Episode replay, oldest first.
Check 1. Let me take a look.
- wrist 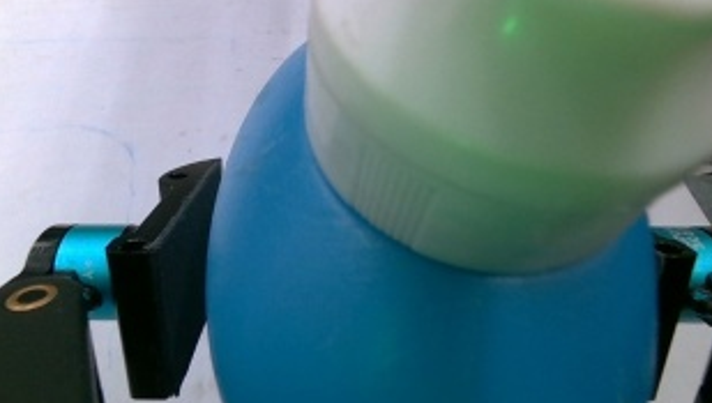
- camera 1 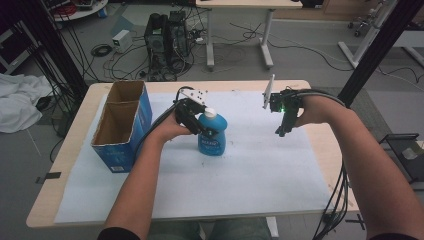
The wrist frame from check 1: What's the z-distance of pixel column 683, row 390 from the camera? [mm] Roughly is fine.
226
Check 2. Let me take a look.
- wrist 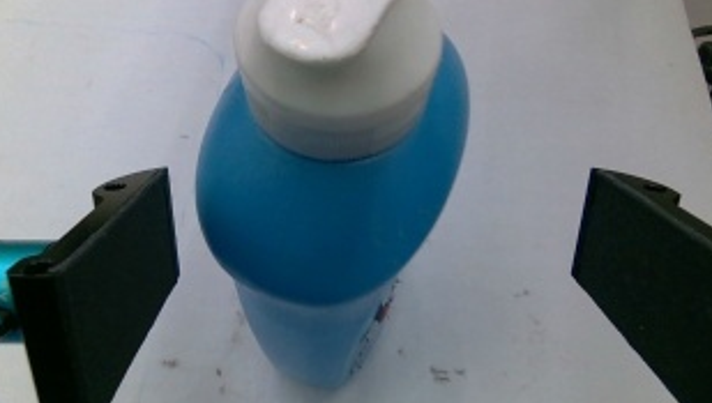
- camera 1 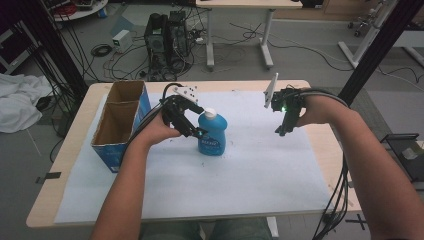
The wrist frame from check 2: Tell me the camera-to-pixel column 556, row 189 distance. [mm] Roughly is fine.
283
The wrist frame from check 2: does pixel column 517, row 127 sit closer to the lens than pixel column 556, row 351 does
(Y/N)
N.
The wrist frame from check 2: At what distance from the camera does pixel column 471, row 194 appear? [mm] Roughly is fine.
280
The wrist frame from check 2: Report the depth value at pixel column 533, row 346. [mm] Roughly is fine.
247
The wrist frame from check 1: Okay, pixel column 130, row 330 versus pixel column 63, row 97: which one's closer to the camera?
pixel column 130, row 330
